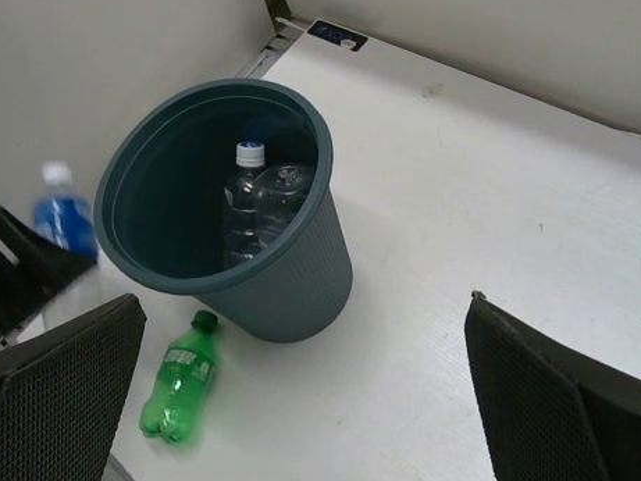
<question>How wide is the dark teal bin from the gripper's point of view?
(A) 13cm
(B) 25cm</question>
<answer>B</answer>
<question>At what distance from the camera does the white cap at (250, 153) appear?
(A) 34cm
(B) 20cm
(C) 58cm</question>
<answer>C</answer>
